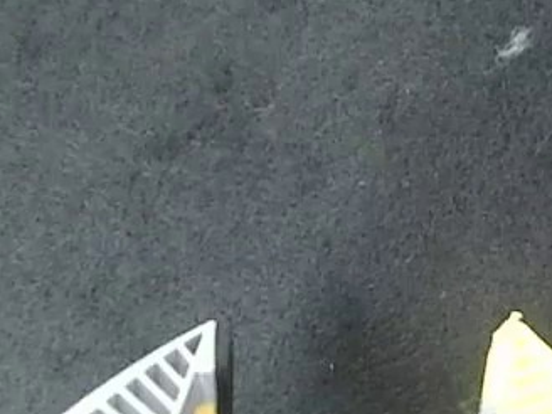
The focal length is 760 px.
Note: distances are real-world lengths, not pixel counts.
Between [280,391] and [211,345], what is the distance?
3.8 cm

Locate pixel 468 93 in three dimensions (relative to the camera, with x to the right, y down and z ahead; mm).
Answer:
(39, -23, 156)

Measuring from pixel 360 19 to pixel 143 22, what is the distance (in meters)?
0.046

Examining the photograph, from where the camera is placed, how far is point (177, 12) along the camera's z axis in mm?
163

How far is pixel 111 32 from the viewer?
0.164m

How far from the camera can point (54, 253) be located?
0.160 m

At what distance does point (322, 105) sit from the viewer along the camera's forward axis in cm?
15.8

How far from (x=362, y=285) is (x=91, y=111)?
68mm

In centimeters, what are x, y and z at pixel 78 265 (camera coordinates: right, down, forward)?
(-4.1, 1.2, 15.9)

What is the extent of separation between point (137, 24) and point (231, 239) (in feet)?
0.166

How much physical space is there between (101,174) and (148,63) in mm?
26

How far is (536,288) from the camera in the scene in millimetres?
151

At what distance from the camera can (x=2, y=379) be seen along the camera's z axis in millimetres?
158

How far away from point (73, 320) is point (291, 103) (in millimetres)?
64

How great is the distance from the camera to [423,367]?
0.151m

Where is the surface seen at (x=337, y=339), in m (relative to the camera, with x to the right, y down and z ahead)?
(0.012, 0.027, 0.153)

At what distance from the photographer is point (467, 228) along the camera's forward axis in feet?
0.502

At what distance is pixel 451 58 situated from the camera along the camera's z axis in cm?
15.7
